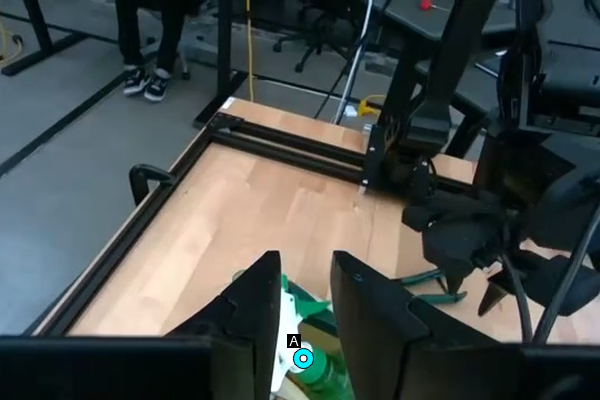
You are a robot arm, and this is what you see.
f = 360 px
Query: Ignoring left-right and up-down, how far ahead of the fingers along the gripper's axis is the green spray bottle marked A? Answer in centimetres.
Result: About 14.0 cm along the axis.
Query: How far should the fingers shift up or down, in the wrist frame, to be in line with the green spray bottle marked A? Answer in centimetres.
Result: You need 16.7 cm down.
